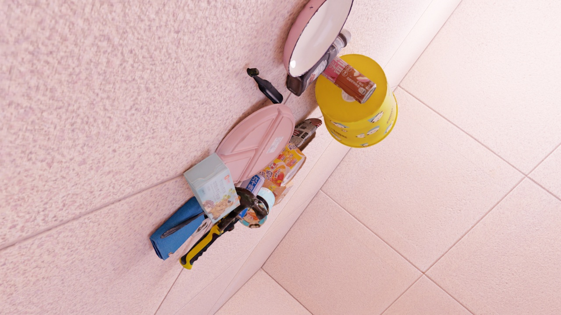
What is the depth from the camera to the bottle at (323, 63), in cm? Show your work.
Edge pixels: (288, 90), (347, 30)
Real size parallel to the image plane ≈ 18.7 cm
Size in the image = √((347 - 288)² + (90 - 30)²) = 84 px
Focal length ≈ 400 px
Distance = focal length · real size / size in the image = 400 · 18.7 / 84 = 89.0 cm
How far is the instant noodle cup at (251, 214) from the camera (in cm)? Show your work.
Edge pixels: (271, 190), (247, 227)
Real size parallel to the image plane ≈ 14.0 cm
Size in the image = √((271 - 247)² + (227 - 190)²) = 44 px
Distance = focal length · real size / size in the image = 400 · 14.0 / 44 = 127.3 cm
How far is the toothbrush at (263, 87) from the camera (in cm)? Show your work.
Edge pixels: (247, 68), (281, 102)
Real size parallel to the image plane ≈ 9.2 cm
Size in the image = √((281 - 247)² + (102 - 68)²) = 48 px
Distance = focal length · real size / size in the image = 400 · 9.2 / 48 = 76.7 cm
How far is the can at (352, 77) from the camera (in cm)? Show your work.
Edge pixels: (328, 64), (370, 96)
Real size parallel to the image plane ≈ 12.6 cm
Size in the image = √((370 - 328)² + (96 - 64)²) = 53 px
Distance = focal length · real size / size in the image = 400 · 12.6 / 53 = 95.1 cm
